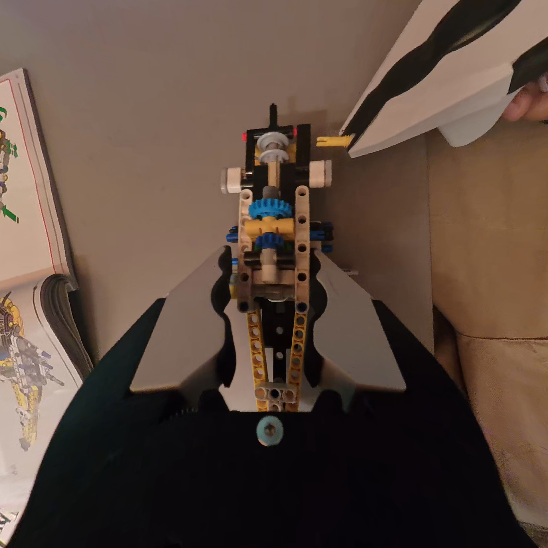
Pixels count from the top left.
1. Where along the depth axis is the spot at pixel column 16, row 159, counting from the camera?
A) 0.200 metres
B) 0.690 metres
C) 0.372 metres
A)
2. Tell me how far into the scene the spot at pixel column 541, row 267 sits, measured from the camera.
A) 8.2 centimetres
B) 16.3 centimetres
B)
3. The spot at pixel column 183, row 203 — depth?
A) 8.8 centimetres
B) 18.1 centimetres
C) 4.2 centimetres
B)
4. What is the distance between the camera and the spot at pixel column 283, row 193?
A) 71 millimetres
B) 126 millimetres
B)
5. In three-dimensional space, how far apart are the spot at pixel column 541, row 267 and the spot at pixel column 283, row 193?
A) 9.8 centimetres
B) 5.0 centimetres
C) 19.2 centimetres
C)
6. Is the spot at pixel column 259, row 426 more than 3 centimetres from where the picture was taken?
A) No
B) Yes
B)
